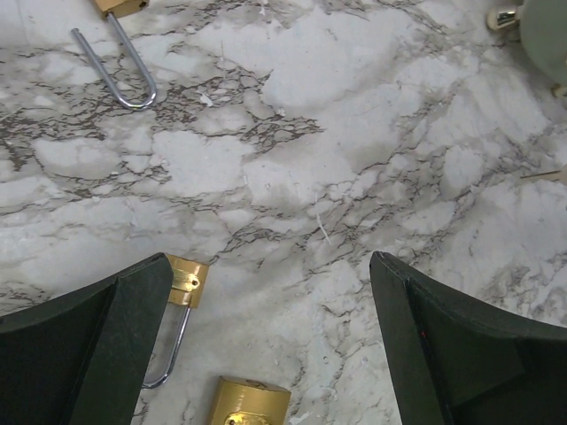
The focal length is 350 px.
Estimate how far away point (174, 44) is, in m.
0.218
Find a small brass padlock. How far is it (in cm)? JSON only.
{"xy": [188, 281], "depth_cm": 19.6}
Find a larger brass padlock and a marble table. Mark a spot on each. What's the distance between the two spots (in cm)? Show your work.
Larger brass padlock: at (248, 403), depth ~ 20.3 cm
Marble table: at (354, 106), depth ~ 28.6 cm
Offset across the image ~ 21.6 cm
Depth offset = 28.6 - 20.3 = 8.3 cm
Total distance = sqrt(offset across the image**2 + depth offset**2) = sqrt(21.6**2 + 8.3**2) = 23.1 cm
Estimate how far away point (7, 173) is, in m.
0.171
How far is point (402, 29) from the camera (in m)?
0.324
